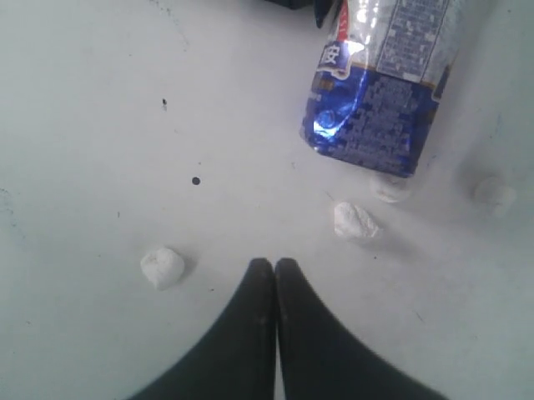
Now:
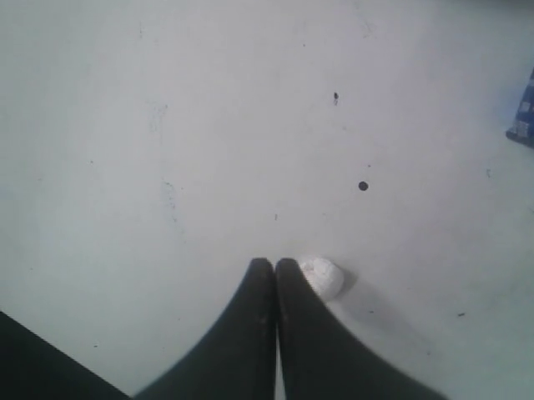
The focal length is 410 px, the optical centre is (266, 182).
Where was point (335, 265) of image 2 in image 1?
[176, 253]
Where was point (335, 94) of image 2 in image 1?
[164, 100]
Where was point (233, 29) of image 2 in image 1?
[59, 38]
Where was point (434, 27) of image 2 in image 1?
[240, 45]
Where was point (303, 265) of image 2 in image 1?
[146, 256]
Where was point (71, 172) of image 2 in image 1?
out of view
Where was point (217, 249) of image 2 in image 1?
[62, 250]
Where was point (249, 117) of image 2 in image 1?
[83, 121]
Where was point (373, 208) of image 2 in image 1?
[205, 200]
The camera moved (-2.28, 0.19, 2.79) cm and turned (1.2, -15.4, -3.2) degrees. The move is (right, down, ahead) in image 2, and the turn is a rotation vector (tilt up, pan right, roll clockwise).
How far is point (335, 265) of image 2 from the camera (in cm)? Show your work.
Match in image 1: (176, 253)
Lens distortion: small
Corrected for the turn = (176, 253) rotated by (-1.2, 15.4, 3.2) degrees = (283, 258)
Disparity in x = 283 - 335 = -52 px
Pixels from centre = 283 - 266 = 17 px
Depth = (focal length × move right - pixels from centre × move ahead) / disparity = (410 × (-2.28) - 17 × 2.79) / (-52) = (-934.8 - 47.43) / (-52) = -982.23 / (-52) = 18.9 cm
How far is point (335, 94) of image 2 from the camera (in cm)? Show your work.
Match in image 1: (164, 100)
Lens distortion: small
Corrected for the turn = (164, 100) rotated by (-1.2, 15.4, 3.2) degrees = (281, 109)
Disparity in x = 281 - 335 = -54 px
Pixels from centre = 281 - 266 = 15 px
Depth = (focal length × move right - pixels from centre × move ahead) / disparity = (410 × (-2.28) - 15 × 2.79) / (-54) = (-934.8 - 41.85) / (-54) = -976.65 / (-54) = 18.1 cm
